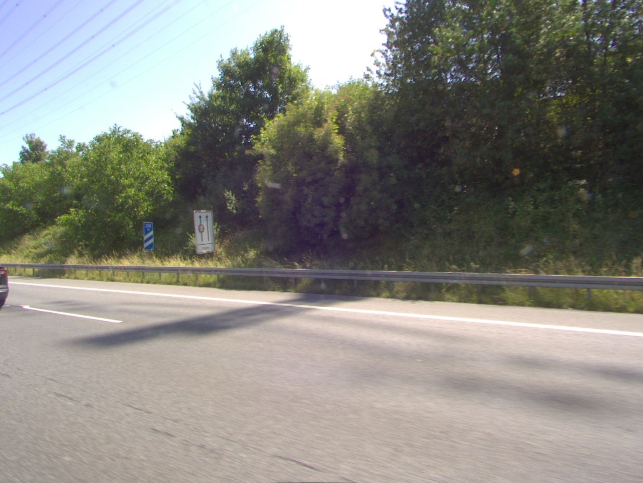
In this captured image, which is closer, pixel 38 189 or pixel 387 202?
pixel 387 202

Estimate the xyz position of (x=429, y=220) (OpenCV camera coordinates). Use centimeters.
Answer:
(483, -89, 1792)

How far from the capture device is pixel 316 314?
9.18 meters

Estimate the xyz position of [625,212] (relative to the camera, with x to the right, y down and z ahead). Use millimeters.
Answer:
(11216, -1011, 14890)

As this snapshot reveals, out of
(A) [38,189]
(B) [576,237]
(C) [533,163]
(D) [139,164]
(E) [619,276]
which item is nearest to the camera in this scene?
(E) [619,276]

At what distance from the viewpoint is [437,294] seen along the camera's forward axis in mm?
12045

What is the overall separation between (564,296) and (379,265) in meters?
7.40

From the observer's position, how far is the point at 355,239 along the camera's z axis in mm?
18371

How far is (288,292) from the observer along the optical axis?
47.7ft

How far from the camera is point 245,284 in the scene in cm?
1586

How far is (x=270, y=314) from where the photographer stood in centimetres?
930

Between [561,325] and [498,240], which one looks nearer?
[561,325]

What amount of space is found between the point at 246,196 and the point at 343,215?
9.50 metres

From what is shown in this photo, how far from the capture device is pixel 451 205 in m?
18.4

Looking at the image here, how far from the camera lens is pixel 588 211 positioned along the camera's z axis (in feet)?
50.3

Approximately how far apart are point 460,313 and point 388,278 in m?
3.63

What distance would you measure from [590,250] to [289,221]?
11942mm

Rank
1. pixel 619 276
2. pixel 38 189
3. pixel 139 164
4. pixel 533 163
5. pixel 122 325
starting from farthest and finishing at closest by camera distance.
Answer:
pixel 38 189 → pixel 139 164 → pixel 533 163 → pixel 619 276 → pixel 122 325

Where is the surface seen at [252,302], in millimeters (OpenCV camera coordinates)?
(-2005, 1708, 11423)

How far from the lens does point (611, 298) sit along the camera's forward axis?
10.1 metres

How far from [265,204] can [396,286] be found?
8146 mm

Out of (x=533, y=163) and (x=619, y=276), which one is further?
(x=533, y=163)

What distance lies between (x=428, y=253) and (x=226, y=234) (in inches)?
497
